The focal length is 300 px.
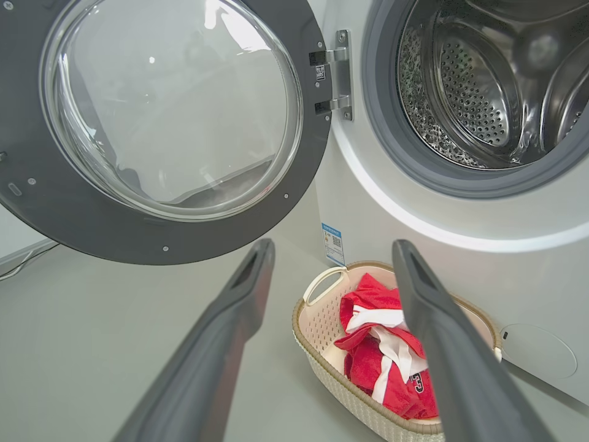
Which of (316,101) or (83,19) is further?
(316,101)

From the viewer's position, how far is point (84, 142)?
0.321 m

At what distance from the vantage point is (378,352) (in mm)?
445

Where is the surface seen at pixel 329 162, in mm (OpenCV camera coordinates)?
(65, -107, 559)

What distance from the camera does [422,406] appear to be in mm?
411

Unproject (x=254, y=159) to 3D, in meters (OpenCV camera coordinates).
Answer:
(-0.052, -0.081, 0.405)

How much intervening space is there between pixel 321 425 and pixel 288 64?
505 millimetres

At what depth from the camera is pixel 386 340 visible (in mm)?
434

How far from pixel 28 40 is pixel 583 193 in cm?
55.2

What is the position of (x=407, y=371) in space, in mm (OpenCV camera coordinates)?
(160, 214, 421)

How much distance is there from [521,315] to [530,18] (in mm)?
533

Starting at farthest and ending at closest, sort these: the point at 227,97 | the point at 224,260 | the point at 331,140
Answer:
the point at 224,260 → the point at 331,140 → the point at 227,97

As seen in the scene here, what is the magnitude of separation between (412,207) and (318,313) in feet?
0.762

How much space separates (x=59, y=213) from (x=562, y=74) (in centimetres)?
80.4

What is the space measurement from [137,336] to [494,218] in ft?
2.316

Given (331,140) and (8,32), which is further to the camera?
(331,140)

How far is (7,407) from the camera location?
56.2 cm

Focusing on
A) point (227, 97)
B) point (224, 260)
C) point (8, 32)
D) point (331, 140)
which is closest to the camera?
point (8, 32)

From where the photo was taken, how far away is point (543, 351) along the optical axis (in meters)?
0.392

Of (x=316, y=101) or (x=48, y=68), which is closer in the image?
(x=48, y=68)

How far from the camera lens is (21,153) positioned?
0.992 feet

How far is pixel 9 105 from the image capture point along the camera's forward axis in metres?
0.283

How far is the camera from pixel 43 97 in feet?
0.959
